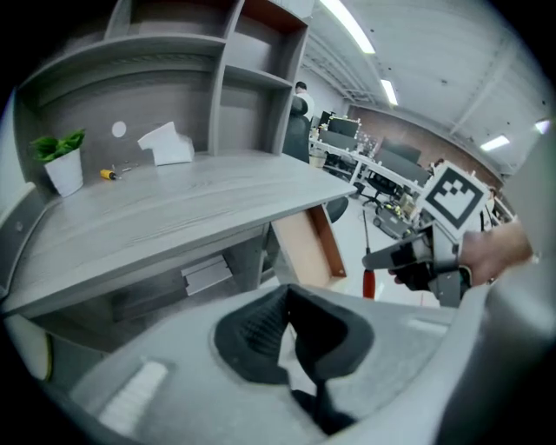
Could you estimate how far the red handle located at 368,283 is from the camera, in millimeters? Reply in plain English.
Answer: The red handle located at 368,283 lies at roughly 183 millimeters from the camera.
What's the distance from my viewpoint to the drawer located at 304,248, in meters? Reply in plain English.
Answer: The camera is separated from the drawer located at 304,248 by 0.371 meters.
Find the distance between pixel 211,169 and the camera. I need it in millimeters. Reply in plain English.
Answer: From the viewpoint of this photo, pixel 211,169 is 273 millimeters away.
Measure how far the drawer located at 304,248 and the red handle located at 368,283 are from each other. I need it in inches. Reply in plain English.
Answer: The distance of the drawer located at 304,248 from the red handle located at 368,283 is about 8.1 inches.
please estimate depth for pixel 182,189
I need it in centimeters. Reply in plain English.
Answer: From the viewpoint of this photo, pixel 182,189 is 18.7 centimeters away.
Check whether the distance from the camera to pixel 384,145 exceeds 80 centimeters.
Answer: yes
